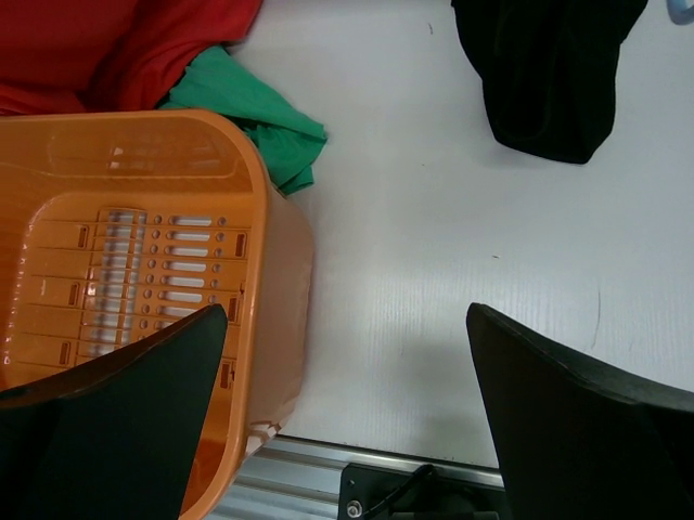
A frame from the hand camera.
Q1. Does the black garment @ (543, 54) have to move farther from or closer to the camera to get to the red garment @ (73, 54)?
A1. farther

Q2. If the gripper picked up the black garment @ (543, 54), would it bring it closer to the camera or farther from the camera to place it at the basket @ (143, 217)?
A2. farther

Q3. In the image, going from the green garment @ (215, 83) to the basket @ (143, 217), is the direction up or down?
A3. down

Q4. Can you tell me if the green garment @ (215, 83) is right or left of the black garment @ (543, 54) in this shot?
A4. left

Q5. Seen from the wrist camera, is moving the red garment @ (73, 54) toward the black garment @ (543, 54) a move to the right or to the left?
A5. right

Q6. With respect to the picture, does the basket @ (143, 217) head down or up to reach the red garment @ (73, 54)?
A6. up

